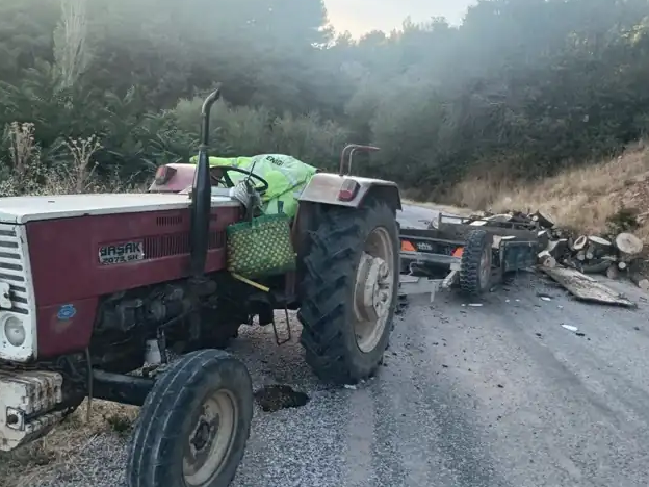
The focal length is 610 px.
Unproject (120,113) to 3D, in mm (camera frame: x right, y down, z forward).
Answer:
(-3716, -2364, 11395)

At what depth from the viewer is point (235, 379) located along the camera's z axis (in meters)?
2.64

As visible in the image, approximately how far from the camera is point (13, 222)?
2295 mm

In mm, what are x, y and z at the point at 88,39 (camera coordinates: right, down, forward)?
(-7851, -6834, 20918)

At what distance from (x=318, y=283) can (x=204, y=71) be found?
23066mm

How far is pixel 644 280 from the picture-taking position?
8557 millimetres

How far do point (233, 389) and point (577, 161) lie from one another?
21393 mm

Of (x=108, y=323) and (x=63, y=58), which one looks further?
(x=63, y=58)

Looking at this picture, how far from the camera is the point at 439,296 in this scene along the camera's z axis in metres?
7.16

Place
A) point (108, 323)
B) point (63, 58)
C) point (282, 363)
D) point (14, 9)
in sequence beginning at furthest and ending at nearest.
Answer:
point (14, 9) → point (63, 58) → point (282, 363) → point (108, 323)

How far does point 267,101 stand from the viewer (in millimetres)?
24358

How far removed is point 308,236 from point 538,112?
872 inches

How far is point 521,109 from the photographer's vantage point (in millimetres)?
24084

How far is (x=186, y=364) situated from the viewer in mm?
2462

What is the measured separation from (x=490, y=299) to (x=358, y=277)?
3.51 meters

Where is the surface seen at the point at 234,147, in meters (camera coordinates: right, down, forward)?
(-2.21, -2.38, 15.28)

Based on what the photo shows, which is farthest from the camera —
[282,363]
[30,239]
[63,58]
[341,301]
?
[63,58]

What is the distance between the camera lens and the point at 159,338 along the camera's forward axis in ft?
10.0

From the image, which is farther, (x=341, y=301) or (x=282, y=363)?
(x=282, y=363)

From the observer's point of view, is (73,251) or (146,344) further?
(146,344)

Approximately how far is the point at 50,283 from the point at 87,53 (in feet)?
55.3

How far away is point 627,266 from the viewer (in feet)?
30.0

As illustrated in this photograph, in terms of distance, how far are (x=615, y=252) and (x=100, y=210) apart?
8809 millimetres
